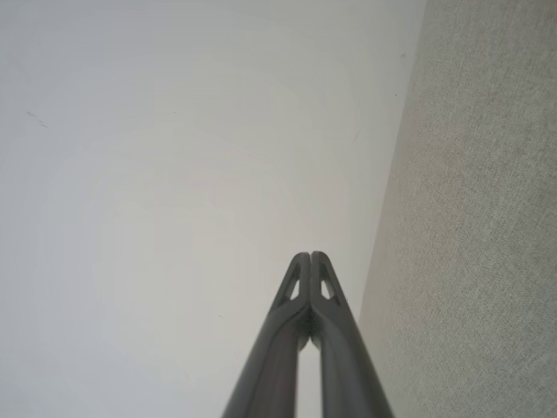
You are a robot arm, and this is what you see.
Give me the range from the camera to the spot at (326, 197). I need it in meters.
0.663 meters from the camera.
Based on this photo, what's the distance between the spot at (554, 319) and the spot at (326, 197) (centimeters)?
Around 54.2 centimeters, point to point.
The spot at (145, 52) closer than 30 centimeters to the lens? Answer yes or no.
no
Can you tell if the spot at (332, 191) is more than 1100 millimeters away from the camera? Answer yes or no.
no
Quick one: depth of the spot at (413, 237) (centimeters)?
Around 28.0 centimeters.
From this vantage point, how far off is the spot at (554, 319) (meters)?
Maybe 0.128 meters.
